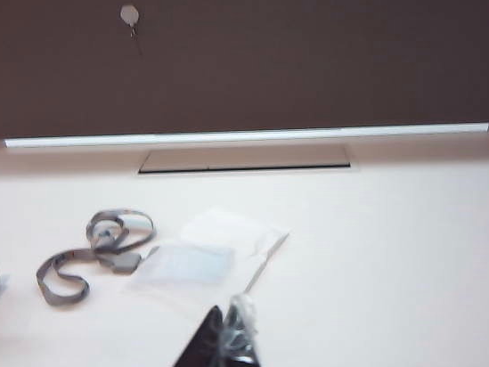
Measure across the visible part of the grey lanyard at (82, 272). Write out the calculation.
Actual size ~ 17.5 cm
Edge pixels: (49, 304), (144, 214)
Size in the image = sqrt((144 - 49)**2 + (304 - 214)**2) = 131 px
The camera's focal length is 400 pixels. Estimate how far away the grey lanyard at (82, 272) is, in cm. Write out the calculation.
Distance = focal length * actual size / size in the image = 400 * 17.5 / 131 = 53.4 cm
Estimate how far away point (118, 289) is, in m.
0.458
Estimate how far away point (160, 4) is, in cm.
70.1
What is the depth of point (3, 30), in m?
0.717
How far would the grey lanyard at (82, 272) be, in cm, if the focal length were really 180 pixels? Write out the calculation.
Distance = focal length * actual size / size in the image = 180 * 17.5 / 131 = 24.0 cm
